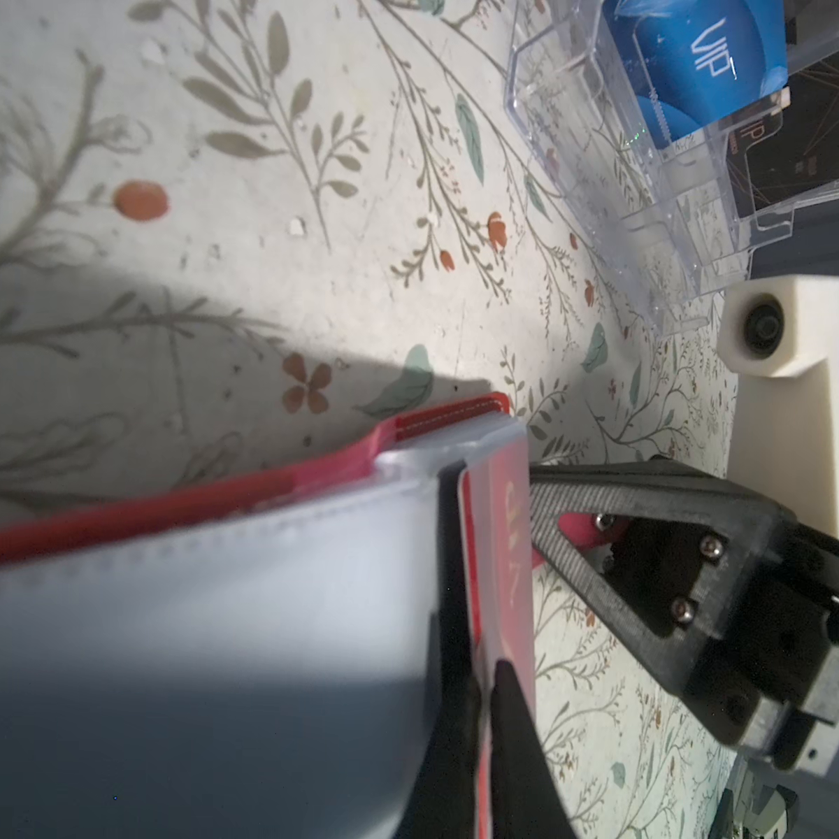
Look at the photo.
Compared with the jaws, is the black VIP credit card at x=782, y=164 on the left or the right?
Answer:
right
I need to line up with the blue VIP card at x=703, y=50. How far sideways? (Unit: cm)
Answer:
right 8.5 cm
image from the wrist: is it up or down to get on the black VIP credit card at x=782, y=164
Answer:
up
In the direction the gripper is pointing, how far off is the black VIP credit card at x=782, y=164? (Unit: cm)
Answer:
about 22.1 cm
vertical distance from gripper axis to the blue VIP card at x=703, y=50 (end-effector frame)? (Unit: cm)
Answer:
up 12.5 cm
